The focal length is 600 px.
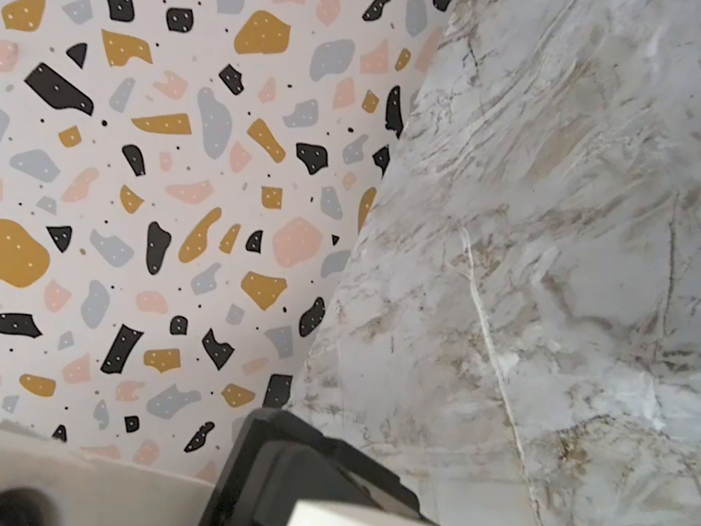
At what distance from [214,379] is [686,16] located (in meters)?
0.541

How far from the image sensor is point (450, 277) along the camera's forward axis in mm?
531

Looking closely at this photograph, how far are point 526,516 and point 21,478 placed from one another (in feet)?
1.184

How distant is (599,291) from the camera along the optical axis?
41.4 cm

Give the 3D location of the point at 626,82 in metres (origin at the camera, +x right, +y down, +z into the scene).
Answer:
(0.201, -0.122, 0.466)

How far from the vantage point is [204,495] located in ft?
0.509

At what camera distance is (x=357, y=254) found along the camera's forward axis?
0.656 meters

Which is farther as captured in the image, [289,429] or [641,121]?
[641,121]

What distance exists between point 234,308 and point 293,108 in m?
0.219

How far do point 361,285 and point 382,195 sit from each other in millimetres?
97

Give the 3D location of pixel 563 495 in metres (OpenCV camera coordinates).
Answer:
(0.134, 0.140, 0.376)

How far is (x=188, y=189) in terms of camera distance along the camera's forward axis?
64.0cm

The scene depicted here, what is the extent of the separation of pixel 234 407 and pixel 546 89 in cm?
45.9

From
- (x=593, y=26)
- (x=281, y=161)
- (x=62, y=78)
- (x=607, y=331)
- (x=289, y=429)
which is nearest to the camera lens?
(x=289, y=429)

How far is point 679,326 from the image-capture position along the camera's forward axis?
1.198 ft

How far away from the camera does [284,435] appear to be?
16.1 cm

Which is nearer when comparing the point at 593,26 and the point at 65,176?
the point at 593,26

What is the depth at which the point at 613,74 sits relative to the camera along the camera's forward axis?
47.9 centimetres

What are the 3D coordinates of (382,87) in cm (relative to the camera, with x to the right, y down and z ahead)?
(3.5, -18.9, 73.7)

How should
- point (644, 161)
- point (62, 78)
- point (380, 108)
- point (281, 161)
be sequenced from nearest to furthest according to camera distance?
point (644, 161) → point (62, 78) → point (281, 161) → point (380, 108)

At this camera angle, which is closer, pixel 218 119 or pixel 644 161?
pixel 644 161

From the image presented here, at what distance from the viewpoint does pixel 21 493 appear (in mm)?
99

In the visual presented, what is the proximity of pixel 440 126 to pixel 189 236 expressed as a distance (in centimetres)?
28.2
